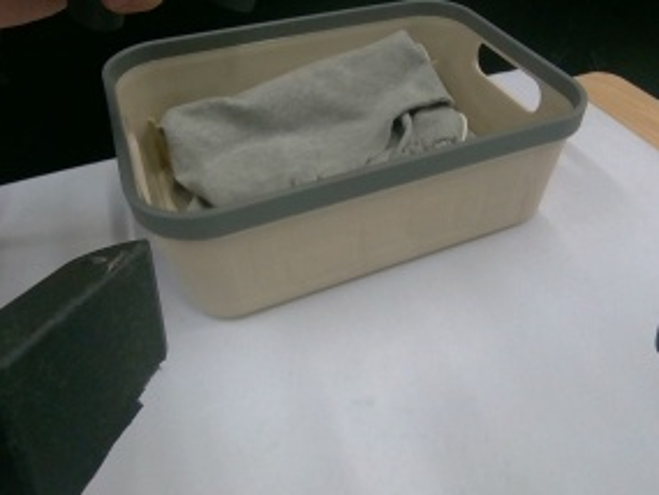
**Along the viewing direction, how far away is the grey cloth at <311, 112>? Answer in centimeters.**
38.6 centimeters

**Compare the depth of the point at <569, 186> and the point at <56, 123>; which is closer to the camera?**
the point at <569, 186>

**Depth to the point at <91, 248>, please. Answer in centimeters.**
34.9 centimeters

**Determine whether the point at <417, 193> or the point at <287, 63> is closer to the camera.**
the point at <417, 193>

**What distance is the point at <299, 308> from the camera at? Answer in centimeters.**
30.4 centimeters

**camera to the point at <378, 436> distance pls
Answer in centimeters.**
24.6 centimeters

